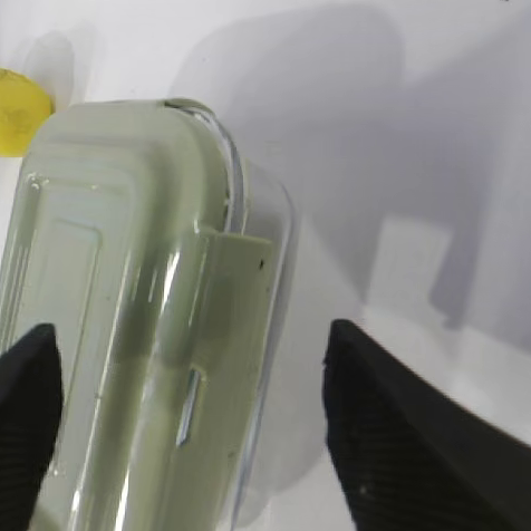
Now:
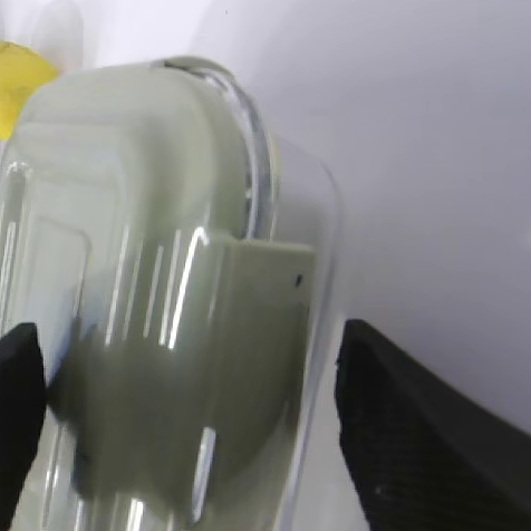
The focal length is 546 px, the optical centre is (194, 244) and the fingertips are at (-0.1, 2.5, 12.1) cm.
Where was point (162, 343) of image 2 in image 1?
[161, 309]
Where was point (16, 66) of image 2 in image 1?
[14, 91]
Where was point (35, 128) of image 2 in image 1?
[52, 147]
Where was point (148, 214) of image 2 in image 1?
[153, 216]
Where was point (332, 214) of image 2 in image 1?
[287, 220]
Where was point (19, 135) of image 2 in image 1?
[36, 152]
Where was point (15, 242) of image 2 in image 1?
[29, 241]
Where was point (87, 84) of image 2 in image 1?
[101, 115]
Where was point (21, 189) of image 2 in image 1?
[37, 195]
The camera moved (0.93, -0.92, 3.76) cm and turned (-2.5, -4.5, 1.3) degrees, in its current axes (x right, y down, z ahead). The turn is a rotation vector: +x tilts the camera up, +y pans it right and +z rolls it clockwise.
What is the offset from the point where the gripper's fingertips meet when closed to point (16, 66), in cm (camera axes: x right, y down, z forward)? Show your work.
Same point in image 1: (14, 91)
Lens distortion: small
With the camera's turn undone = (14, 91) rotated by (2.5, 4.5, -1.3) degrees = (55, 72)
Shift in x = 55 − 16 = 39 px
Pixels from centre = 55 − 194 = -139 px
Depth = (focal length × move right − pixels from centre × move ahead) ÷ shift = (546 × 0.93 − (-139) × 3.76) ÷ 39 = (507.78 − (-522.64)) ÷ 39 = 1030.42 ÷ 39 = 26.4 cm
Right of the camera ≈ -8.5 cm
Down from the camera ≈ -8.5 cm
Offset = (right, down, depth) − fingertips = (-8.5, -8.5, 26.4) − (-0.1, 2.5, 12.1) = (-8.4, -11.0, 14.3) cm
Between the fingers? no
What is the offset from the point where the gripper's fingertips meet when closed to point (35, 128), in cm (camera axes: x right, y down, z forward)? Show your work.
Same point in image 1: (52, 147)
Lens distortion: small
With the camera's turn undone = (52, 147) rotated by (2.5, 4.5, -1.3) degrees = (94, 127)
Shift in x = 94 − 35 = 59 px
Pixels from centre = 94 − 194 = -100 px
Depth = (focal length × move right − pixels from centre × move ahead) ÷ shift = (546 × 0.93 − (-100) × 3.76) ÷ 59 = (507.78 − (-376)) ÷ 59 = 883.78 ÷ 59 = 15.0 cm
Right of the camera = (x − centre x) × depth ÷ focal length = (35 − 194) × 15.0 ÷ 546 = -4.4 cm
Down from the camera = (y − centre y) × depth ÷ focal length = (128 − 244) × 15.0 ÷ 546 = -3.2 cm
Offset = (right, down, depth) − fingertips = (-4.4, -3.2, 15.0) − (-0.1, 2.5, 12.1) = (-4.3, -5.7, 2.9) cm
Between the fingers? no
